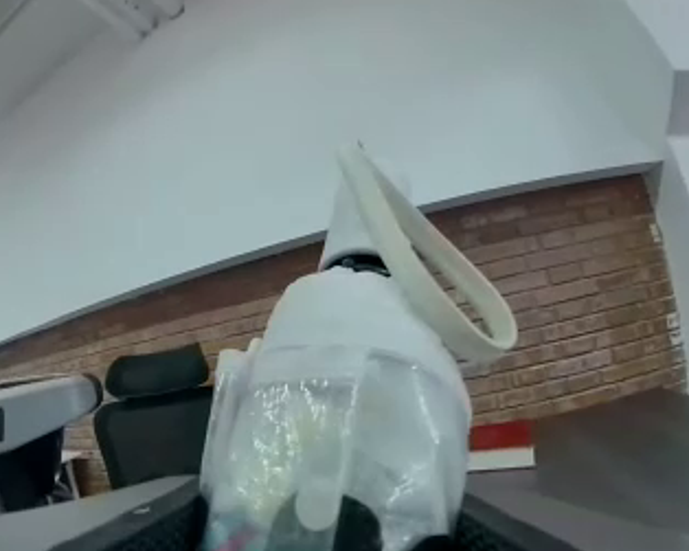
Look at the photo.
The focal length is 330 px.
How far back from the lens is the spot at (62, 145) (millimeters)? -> roughly 1448 millimeters
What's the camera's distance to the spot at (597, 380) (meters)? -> roughly 0.945 meters
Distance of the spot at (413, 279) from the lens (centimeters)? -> roughly 9.7 centimeters
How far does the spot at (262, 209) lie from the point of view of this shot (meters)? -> roughly 1.122 meters
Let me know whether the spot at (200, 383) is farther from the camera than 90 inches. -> no
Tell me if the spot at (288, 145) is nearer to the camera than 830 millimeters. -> no
